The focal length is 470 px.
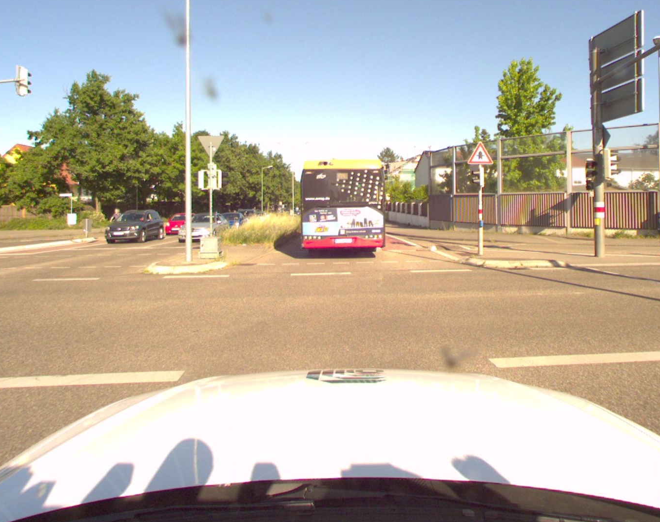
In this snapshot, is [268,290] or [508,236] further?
[508,236]

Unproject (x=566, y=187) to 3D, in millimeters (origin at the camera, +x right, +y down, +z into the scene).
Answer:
(12204, -3779, 23831)

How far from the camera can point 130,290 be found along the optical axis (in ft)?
32.1

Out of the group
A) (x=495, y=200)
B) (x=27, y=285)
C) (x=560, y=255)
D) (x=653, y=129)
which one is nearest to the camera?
(x=27, y=285)

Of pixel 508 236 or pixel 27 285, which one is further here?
pixel 508 236

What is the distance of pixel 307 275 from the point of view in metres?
11.4

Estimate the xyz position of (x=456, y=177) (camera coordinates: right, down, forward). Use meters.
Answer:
(8.22, -5.39, 30.11)

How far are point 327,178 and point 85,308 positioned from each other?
7.52m

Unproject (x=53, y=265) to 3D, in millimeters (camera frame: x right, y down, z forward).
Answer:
(-8478, 66, 14906)

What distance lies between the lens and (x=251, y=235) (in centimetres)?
1974

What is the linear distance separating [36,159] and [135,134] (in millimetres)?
7577

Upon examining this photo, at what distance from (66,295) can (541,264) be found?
10.9 meters

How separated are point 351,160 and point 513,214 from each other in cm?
1574

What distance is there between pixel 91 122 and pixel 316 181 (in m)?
33.9

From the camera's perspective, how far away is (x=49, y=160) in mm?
39385

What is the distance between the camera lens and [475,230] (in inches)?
1135

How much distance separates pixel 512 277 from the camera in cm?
1040

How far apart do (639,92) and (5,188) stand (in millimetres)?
49663

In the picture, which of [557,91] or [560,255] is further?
[557,91]

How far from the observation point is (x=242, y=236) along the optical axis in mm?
20051

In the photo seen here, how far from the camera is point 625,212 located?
22089mm

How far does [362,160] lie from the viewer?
45.0 feet

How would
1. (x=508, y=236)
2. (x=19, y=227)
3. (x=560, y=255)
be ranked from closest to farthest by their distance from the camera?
(x=560, y=255) → (x=508, y=236) → (x=19, y=227)
